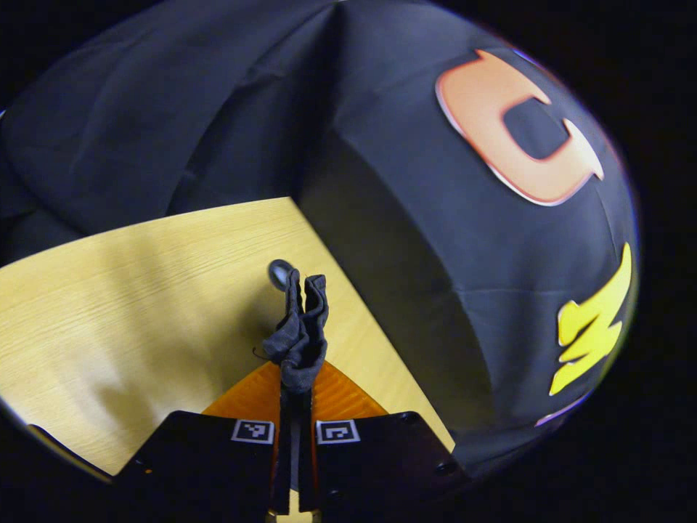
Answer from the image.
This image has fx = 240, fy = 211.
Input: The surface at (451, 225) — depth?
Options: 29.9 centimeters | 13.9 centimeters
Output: 29.9 centimeters
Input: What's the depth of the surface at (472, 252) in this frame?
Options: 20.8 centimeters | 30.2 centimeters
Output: 30.2 centimeters
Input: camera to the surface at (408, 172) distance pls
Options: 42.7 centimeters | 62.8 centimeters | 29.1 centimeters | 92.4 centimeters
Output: 29.1 centimeters
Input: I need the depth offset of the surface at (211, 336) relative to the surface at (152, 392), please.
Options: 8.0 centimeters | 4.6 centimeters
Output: 8.0 centimeters
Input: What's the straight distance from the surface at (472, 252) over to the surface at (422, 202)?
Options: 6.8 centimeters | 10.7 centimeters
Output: 10.7 centimeters
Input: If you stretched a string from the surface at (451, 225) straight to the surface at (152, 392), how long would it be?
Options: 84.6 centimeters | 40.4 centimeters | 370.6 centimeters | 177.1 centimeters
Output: 40.4 centimeters
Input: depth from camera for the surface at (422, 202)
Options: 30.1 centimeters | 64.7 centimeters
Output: 30.1 centimeters
